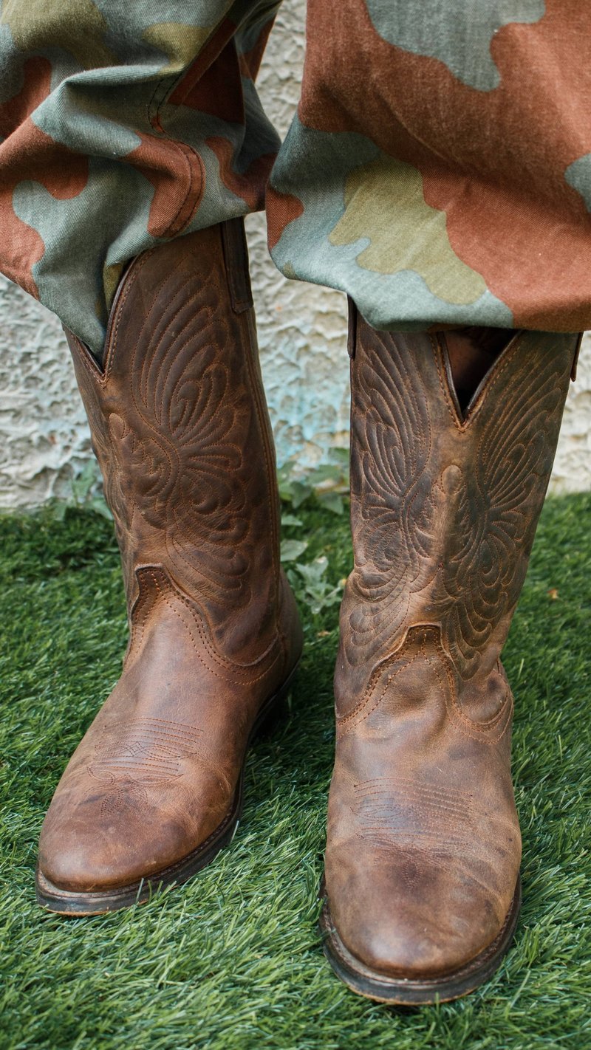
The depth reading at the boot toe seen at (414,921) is 654 millimeters.
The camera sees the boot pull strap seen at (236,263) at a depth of 788 millimeters.
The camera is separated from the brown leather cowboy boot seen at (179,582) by 800 millimeters.
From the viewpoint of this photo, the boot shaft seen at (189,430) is 774 millimeters away.
